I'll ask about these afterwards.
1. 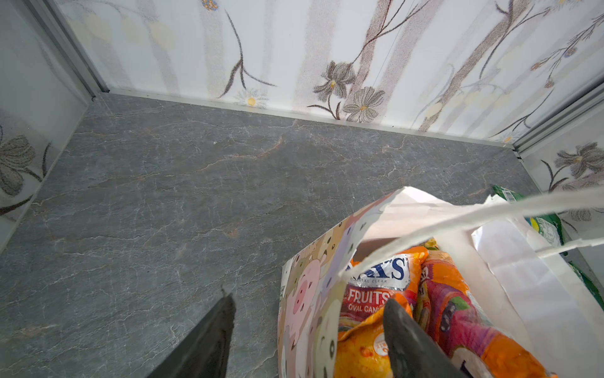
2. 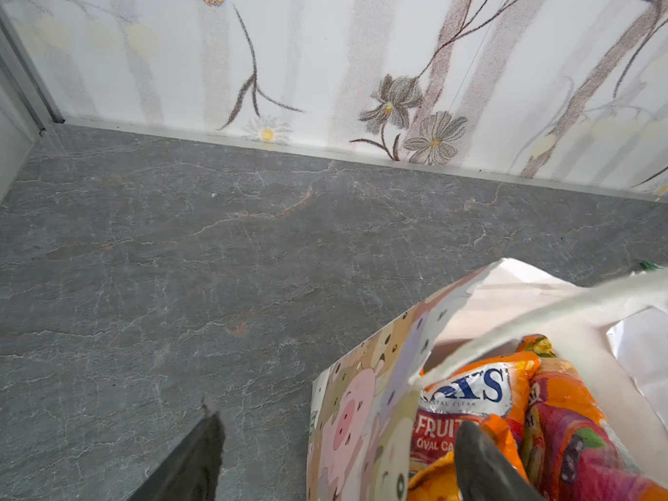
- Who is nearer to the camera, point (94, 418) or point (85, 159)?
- point (94, 418)
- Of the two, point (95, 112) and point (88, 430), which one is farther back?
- point (95, 112)
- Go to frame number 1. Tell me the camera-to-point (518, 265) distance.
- 19.1 centimeters
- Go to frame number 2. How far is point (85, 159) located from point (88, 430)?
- 31.9 centimeters
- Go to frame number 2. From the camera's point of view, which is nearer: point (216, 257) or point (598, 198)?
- point (216, 257)
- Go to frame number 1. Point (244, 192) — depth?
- 38.9 centimeters
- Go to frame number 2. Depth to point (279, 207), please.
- 45.7 centimeters
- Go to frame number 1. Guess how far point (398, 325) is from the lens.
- 7.9 centimeters
